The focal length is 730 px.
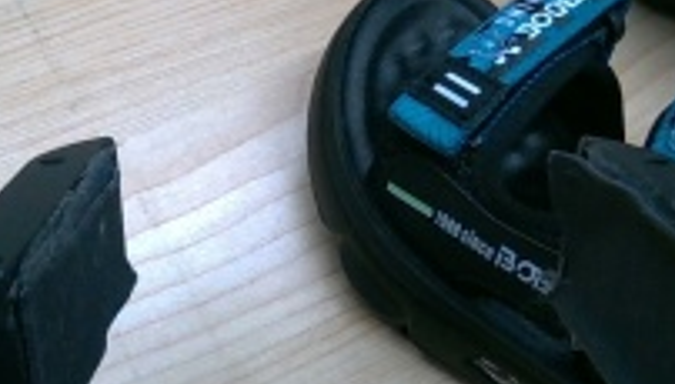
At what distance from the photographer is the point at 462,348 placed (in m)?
0.177

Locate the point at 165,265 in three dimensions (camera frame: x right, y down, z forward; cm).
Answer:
(-4.7, 2.0, 19.3)

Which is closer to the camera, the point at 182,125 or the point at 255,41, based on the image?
the point at 182,125

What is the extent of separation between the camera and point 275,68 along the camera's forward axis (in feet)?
0.773

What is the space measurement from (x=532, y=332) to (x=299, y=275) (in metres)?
0.064

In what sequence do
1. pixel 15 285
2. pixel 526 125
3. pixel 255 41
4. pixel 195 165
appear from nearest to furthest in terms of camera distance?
pixel 15 285 → pixel 526 125 → pixel 195 165 → pixel 255 41

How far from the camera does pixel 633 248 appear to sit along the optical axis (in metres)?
0.090

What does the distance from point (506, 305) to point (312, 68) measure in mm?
108

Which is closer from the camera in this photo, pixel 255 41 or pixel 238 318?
pixel 238 318

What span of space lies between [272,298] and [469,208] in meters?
0.061

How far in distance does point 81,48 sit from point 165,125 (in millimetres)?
40

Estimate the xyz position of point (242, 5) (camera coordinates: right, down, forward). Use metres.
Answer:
(-0.033, -0.064, 0.248)

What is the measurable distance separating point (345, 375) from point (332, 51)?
0.087 metres

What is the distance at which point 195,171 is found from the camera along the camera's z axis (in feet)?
0.691

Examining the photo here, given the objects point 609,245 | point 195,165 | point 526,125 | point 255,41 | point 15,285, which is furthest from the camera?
point 255,41

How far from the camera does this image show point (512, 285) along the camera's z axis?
160mm

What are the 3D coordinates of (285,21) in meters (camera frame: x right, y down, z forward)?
(-0.018, -0.058, 0.247)

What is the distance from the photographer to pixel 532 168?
177 millimetres

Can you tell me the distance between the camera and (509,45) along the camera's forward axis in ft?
0.561

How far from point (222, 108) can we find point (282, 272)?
58mm

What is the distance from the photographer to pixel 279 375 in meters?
0.182

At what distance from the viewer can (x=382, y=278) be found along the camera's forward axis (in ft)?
0.591

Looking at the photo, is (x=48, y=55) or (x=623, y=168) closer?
(x=623, y=168)
